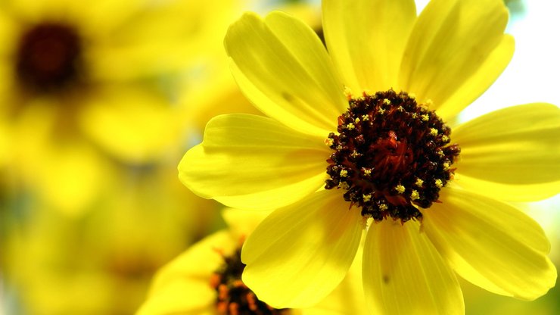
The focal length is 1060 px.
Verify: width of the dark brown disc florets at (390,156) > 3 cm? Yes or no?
No.
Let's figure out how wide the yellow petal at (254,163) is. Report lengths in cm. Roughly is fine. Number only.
1
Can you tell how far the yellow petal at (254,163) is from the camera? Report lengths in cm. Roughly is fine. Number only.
10
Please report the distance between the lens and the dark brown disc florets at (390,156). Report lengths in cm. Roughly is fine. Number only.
11
